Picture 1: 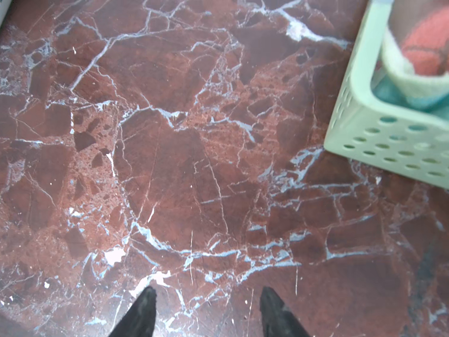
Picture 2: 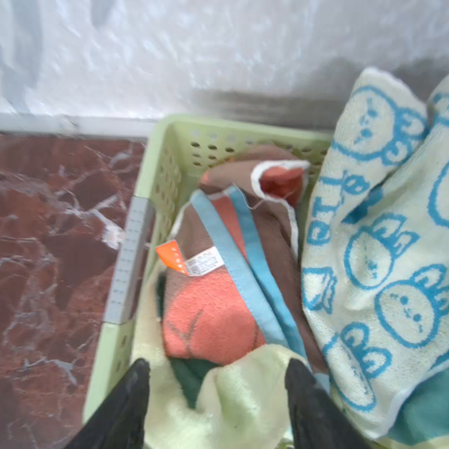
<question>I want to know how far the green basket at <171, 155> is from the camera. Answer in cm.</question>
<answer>20.1</answer>
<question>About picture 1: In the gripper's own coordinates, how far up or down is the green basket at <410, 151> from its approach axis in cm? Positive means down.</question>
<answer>-4.3</answer>
